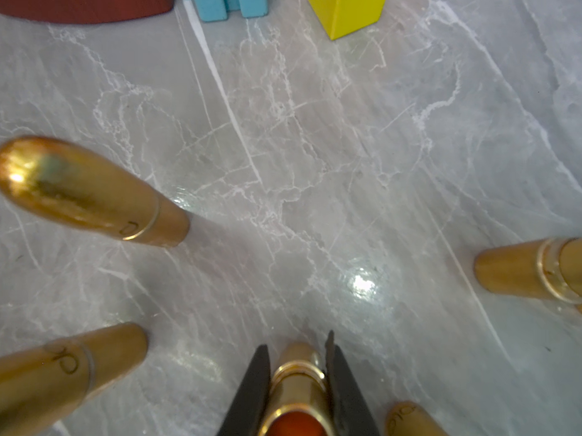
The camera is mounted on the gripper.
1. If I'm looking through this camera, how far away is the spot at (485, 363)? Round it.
It's roughly 5 inches from the lens.
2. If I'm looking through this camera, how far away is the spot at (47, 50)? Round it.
It's roughly 6 inches from the lens.
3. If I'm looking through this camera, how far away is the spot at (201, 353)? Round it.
It's roughly 5 inches from the lens.
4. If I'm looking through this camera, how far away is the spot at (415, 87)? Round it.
It's roughly 5 inches from the lens.
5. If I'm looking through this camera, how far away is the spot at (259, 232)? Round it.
It's roughly 5 inches from the lens.
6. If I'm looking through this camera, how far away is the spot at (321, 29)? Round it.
It's roughly 6 inches from the lens.
